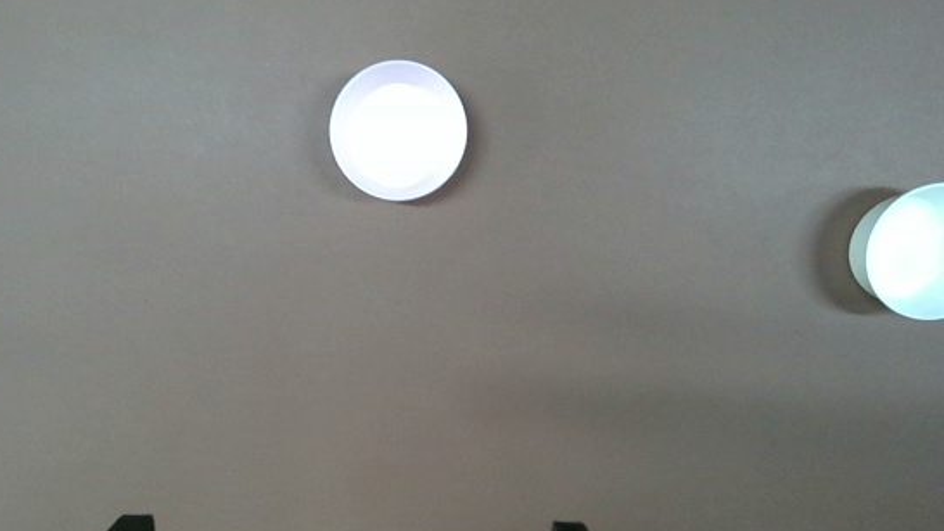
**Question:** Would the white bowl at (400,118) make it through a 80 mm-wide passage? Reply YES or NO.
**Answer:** NO.

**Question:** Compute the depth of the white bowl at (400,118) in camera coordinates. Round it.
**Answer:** Maybe 25 in.

